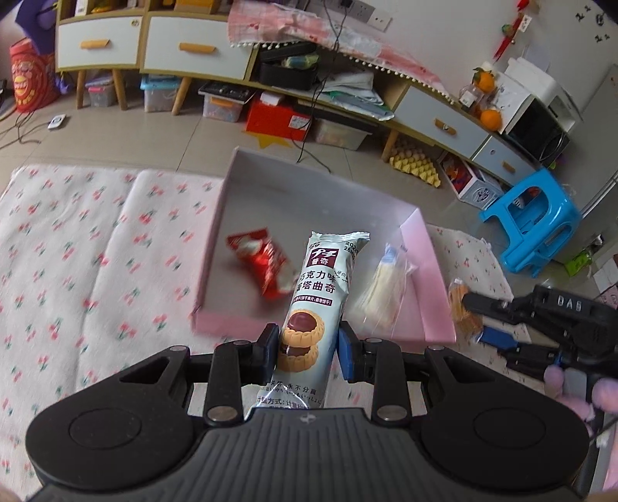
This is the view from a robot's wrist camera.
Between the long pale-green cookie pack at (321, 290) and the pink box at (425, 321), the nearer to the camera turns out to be the long pale-green cookie pack.
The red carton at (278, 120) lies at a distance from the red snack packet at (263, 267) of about 86.1 cm.
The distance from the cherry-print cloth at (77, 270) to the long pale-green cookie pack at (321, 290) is 22.0 cm.
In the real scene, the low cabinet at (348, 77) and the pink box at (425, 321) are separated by 91.3 cm, point to point.
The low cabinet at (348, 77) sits 86.3 cm from the camera.
